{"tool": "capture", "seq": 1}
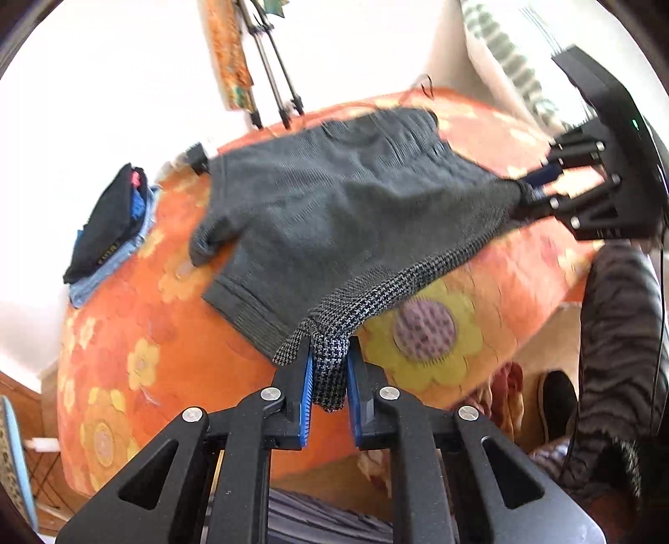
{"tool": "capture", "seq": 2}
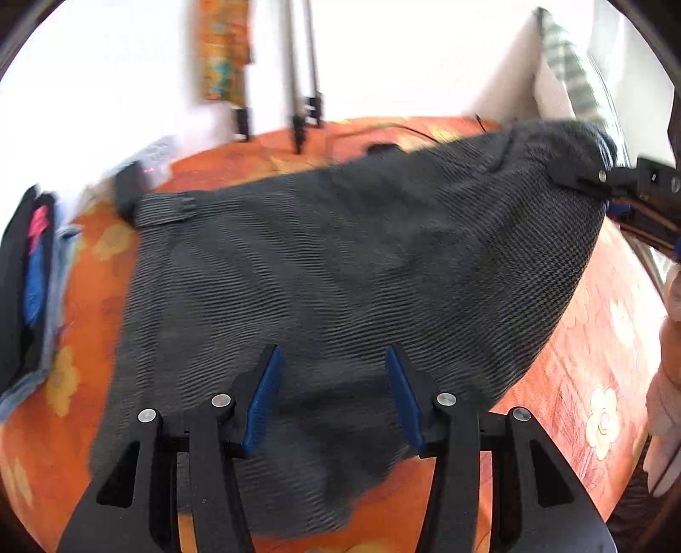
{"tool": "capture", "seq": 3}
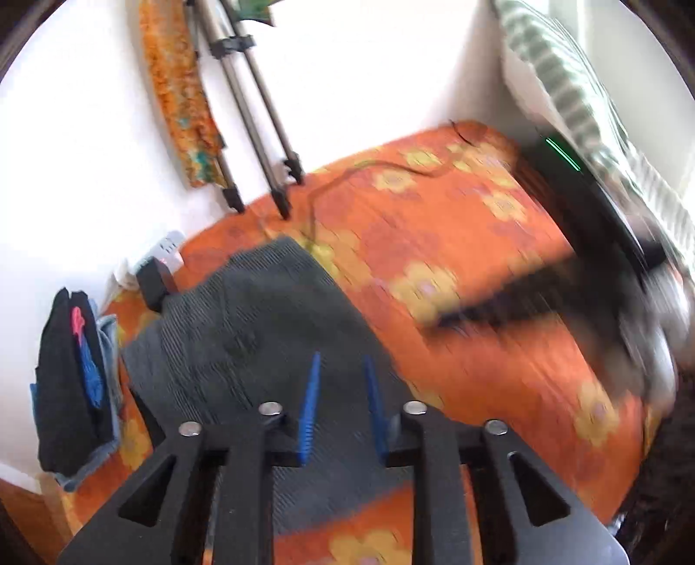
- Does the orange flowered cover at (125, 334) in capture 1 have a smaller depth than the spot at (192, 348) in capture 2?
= no
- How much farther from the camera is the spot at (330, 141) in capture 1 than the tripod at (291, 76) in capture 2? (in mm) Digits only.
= 171
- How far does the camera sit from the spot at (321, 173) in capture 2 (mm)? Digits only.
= 219
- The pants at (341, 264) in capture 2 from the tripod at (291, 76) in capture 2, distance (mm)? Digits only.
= 225
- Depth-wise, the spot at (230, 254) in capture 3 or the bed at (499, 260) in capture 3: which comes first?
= bed at (499, 260) in capture 3
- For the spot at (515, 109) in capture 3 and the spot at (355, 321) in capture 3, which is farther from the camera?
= spot at (515, 109) in capture 3
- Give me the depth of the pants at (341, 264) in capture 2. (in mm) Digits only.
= 164
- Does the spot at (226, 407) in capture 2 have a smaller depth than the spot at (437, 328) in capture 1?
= yes
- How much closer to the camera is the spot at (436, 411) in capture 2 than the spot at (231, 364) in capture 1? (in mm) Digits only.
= 146
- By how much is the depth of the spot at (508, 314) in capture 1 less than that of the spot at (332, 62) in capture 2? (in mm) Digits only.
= 93
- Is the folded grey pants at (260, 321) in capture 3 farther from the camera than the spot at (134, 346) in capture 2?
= yes
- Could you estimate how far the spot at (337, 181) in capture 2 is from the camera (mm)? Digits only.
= 214
